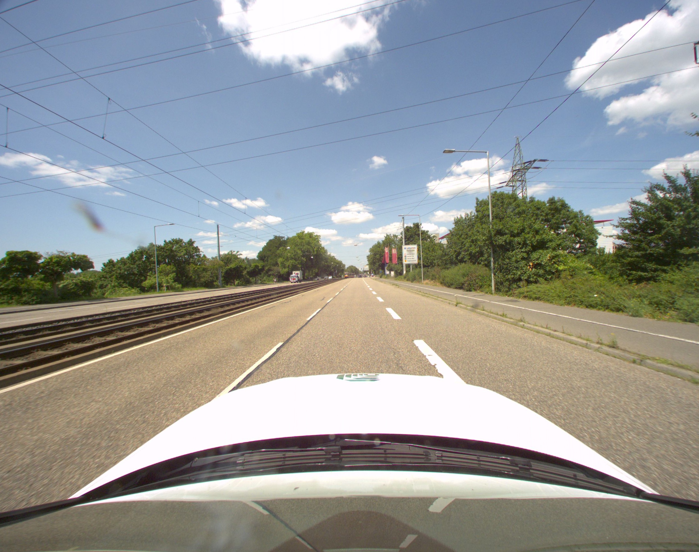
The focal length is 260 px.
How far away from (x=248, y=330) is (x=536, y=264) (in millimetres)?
13405

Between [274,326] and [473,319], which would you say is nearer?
[274,326]

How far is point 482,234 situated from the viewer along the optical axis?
49.5 feet

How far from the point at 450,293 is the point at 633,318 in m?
9.82

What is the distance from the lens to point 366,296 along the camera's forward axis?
18.1m

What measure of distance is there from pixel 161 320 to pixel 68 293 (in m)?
22.0

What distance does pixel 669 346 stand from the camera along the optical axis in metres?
4.59

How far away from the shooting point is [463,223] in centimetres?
3553

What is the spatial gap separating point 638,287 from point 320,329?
9697mm

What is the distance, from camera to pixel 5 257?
768 inches

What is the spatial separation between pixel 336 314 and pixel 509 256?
985cm

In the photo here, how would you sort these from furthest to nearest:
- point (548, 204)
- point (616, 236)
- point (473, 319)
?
point (548, 204), point (616, 236), point (473, 319)

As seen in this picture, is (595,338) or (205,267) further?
(205,267)

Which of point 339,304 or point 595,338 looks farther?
point 339,304

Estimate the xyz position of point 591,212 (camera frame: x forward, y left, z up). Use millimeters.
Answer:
(24577, -22289, 5714)

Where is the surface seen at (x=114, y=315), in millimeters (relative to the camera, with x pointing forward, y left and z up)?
(11501, 10535, -1781)

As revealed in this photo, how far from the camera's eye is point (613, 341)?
4.91 metres

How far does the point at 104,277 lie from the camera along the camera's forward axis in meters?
36.9

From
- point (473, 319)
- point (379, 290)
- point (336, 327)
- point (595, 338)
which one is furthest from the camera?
point (379, 290)

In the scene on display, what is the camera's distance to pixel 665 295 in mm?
7217

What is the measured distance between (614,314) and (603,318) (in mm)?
883

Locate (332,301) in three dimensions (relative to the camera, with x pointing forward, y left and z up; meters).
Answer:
(14.66, 1.23, -1.50)

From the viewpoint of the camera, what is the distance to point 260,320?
348 inches
